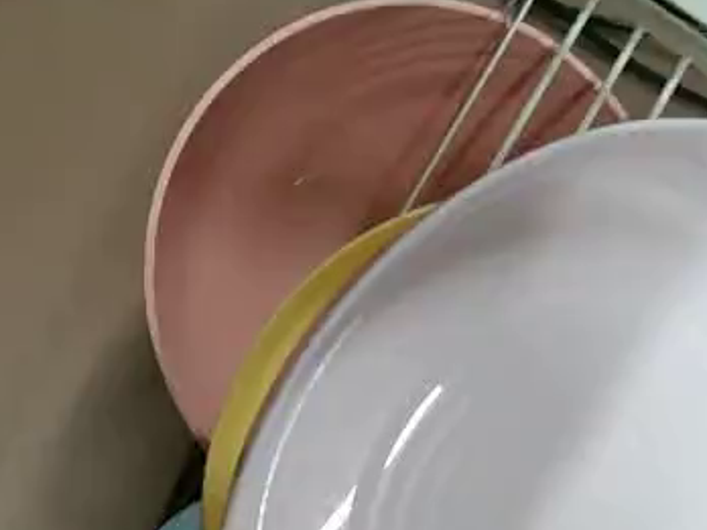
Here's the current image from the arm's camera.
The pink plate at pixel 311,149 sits 36cm from the camera.
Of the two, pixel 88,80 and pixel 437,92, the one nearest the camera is pixel 437,92.
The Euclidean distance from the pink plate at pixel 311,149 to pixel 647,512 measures 22cm.
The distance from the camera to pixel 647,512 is 19cm.
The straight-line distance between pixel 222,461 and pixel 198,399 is 14cm.
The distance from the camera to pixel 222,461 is 16cm.
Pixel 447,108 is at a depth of 34cm.
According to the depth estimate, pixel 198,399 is 30cm from the camera.
